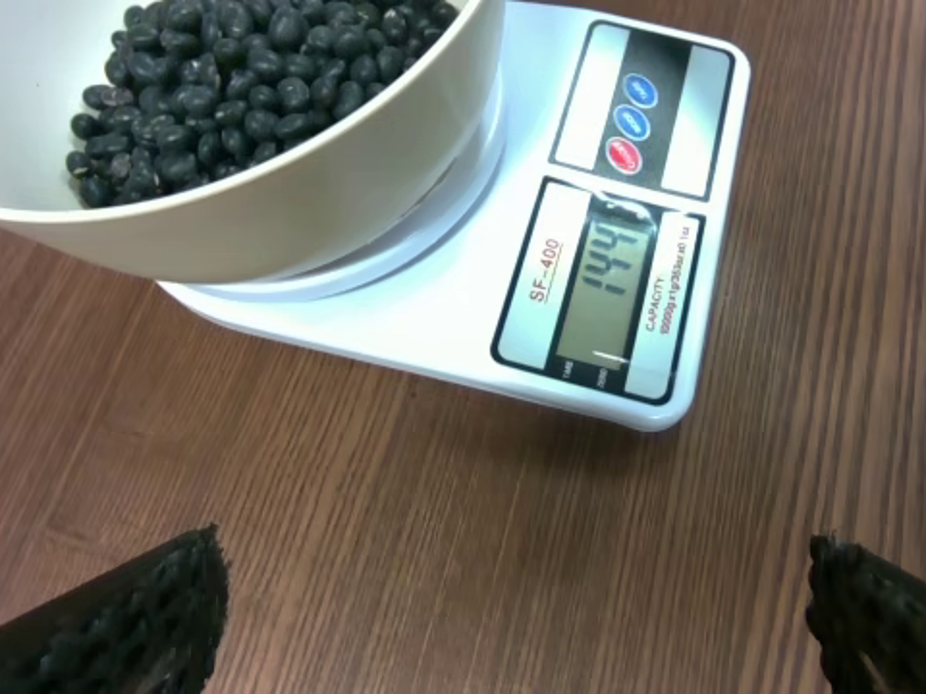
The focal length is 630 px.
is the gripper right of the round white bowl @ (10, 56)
Yep.
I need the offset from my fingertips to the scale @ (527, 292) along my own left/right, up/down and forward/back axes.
0.1 inches to the left, 0.1 inches up, 4.5 inches forward.
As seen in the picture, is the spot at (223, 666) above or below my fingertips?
Below.
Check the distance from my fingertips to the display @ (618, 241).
5.2 inches.
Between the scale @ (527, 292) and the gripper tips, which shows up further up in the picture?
The scale @ (527, 292).
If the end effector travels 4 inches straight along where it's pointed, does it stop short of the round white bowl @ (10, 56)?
Yep.
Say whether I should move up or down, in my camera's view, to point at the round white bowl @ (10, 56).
Up.
